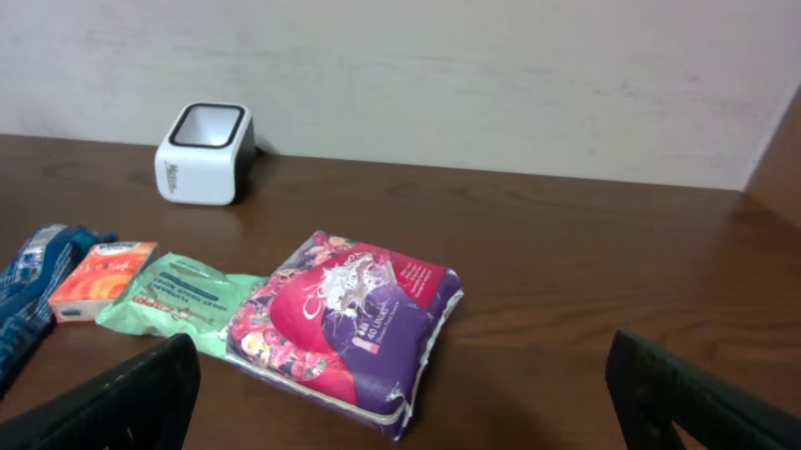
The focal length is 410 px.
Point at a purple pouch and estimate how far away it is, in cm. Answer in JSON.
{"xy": [334, 329], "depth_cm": 24.4}
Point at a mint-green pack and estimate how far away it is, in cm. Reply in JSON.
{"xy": [182, 298], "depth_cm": 29.7}
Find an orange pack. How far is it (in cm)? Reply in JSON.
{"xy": [95, 283], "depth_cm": 30.3}
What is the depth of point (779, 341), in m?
0.340
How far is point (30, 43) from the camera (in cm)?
53.2
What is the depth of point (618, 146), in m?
0.595
